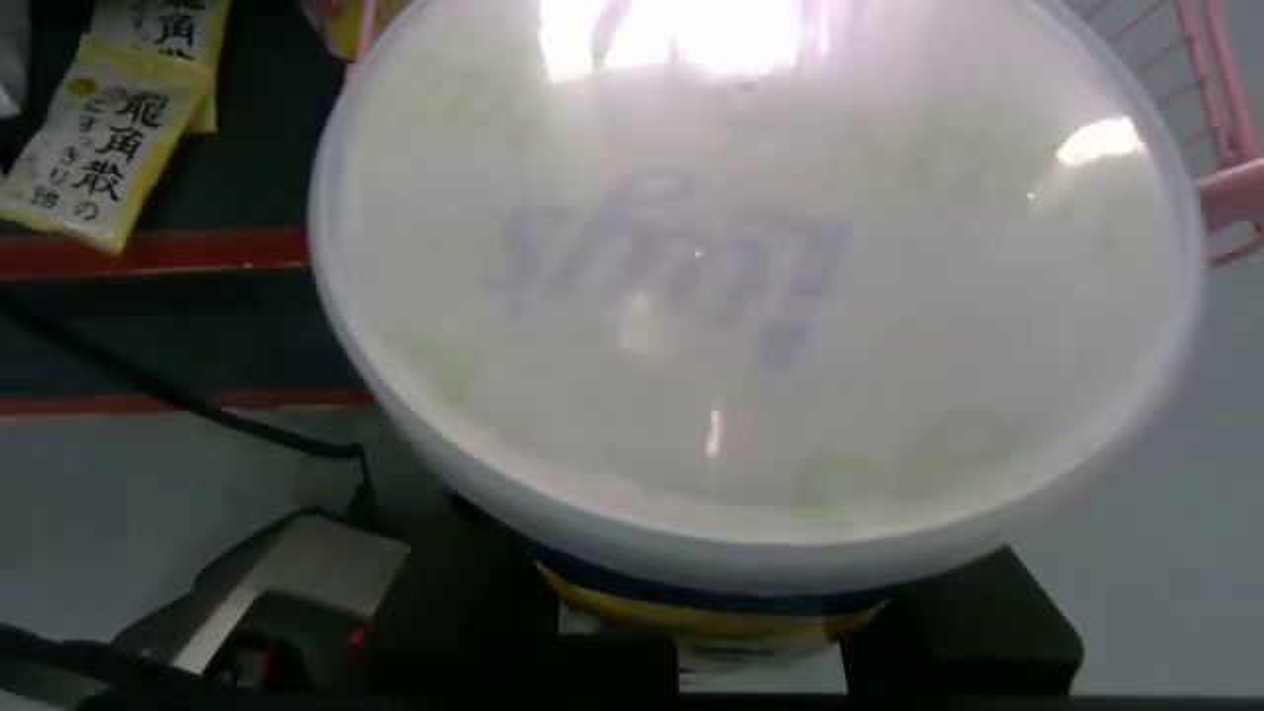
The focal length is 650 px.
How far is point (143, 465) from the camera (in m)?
1.005
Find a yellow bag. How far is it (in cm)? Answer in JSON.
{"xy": [76, 186], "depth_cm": 57.0}
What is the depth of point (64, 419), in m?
1.013
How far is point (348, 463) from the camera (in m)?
0.996
